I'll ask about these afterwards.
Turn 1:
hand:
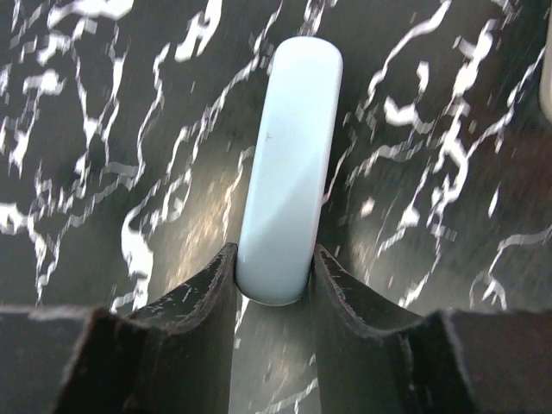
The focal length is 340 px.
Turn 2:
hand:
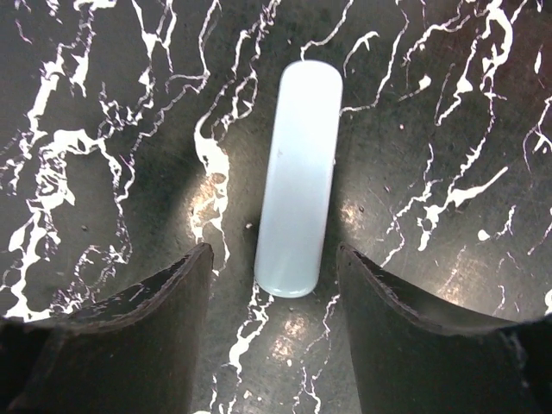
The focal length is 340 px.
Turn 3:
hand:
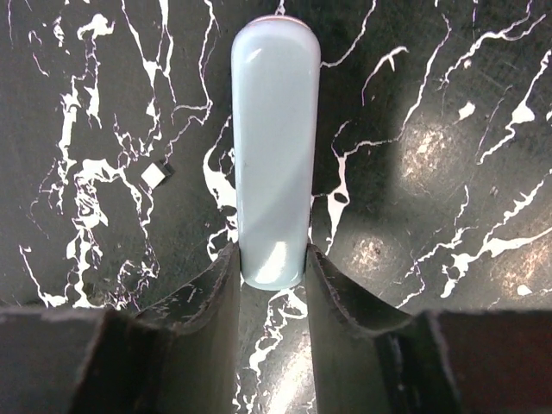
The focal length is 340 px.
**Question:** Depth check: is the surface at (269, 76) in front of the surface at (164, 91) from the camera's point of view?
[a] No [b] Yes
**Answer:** b

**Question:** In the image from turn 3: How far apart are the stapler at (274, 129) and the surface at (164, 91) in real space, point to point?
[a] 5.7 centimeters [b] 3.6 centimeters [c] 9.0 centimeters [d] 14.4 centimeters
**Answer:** c

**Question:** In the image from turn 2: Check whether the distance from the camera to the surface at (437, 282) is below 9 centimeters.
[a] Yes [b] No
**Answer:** b

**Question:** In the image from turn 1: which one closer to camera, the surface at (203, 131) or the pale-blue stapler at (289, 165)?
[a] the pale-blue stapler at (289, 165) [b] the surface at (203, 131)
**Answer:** a

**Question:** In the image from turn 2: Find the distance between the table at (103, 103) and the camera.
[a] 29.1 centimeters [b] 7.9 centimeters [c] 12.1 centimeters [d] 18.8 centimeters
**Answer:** d

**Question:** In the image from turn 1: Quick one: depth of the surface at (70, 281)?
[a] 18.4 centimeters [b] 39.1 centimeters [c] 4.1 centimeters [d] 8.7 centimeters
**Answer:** a

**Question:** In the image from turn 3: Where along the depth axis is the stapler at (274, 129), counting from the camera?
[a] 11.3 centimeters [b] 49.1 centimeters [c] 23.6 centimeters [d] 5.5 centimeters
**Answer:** a

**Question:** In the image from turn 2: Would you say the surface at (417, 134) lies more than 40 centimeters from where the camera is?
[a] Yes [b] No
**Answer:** b

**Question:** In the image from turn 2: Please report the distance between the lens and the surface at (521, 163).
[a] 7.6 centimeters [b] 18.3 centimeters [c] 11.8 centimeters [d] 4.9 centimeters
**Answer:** b

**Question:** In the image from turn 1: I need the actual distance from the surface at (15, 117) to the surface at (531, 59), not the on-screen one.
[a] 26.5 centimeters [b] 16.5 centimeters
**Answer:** a

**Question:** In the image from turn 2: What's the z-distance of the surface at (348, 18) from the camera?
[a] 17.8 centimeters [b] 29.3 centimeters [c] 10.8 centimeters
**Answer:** a

